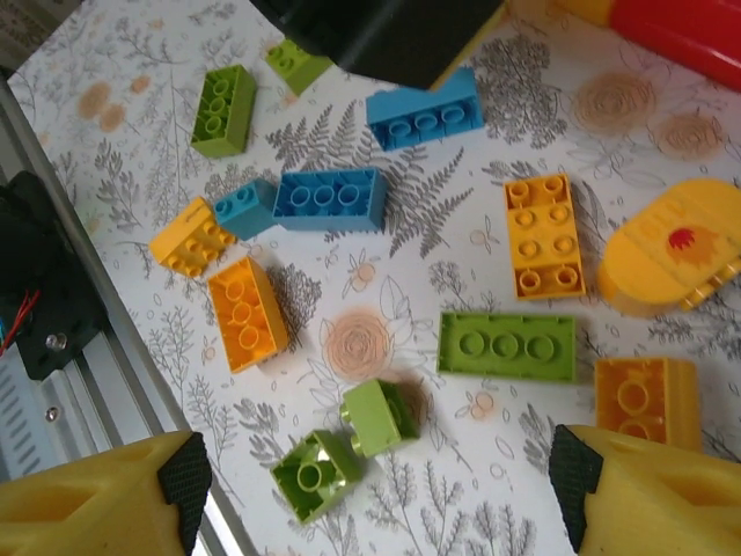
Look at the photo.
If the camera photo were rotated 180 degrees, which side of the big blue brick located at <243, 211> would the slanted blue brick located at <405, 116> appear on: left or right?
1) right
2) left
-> 2) left
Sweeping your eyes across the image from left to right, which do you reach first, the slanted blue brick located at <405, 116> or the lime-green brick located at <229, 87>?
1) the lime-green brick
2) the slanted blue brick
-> 1) the lime-green brick
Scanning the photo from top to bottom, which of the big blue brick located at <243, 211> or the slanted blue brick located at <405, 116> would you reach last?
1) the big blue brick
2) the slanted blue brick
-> 1) the big blue brick
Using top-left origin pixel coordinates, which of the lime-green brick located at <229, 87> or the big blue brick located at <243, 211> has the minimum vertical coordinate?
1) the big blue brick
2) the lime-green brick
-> 2) the lime-green brick
